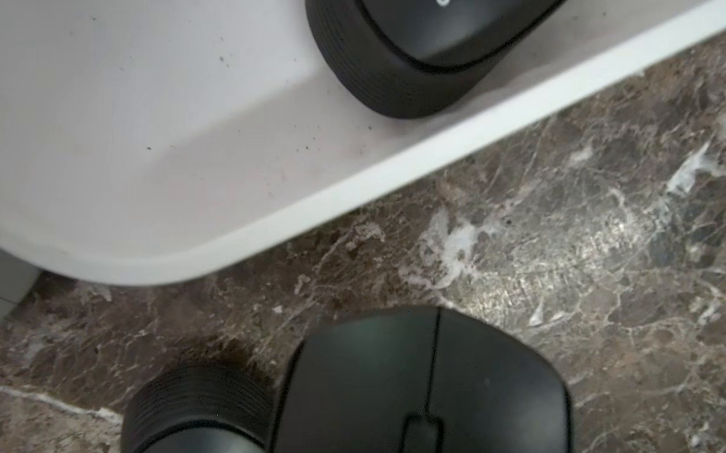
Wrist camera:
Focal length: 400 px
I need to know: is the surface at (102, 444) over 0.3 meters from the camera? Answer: No
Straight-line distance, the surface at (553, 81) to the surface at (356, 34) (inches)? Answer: It's about 2.2 inches.
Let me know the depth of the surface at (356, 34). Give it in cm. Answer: Its depth is about 11.4 centimeters.
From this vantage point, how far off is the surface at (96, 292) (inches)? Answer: About 6.4 inches.
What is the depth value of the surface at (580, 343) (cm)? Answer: 15.2 centimeters or so.
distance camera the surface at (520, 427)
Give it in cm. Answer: I'd say 6.4 centimeters.
